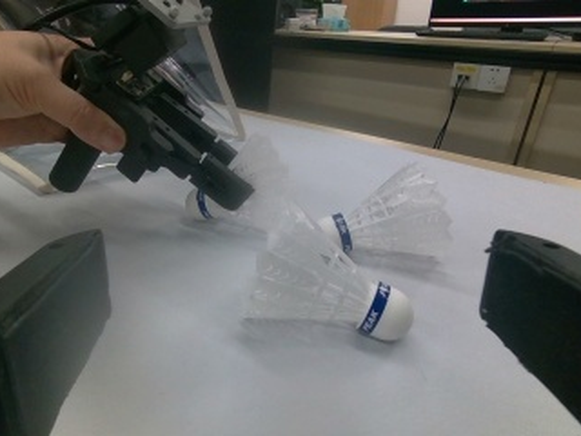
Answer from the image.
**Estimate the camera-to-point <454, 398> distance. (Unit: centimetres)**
17

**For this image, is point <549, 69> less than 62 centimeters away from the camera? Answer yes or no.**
no

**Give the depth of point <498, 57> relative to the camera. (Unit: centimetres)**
122

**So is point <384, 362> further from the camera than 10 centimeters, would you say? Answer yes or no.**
yes

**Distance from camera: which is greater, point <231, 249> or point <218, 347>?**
point <231, 249>

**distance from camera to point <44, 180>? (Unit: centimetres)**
33

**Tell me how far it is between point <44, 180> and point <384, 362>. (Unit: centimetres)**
32

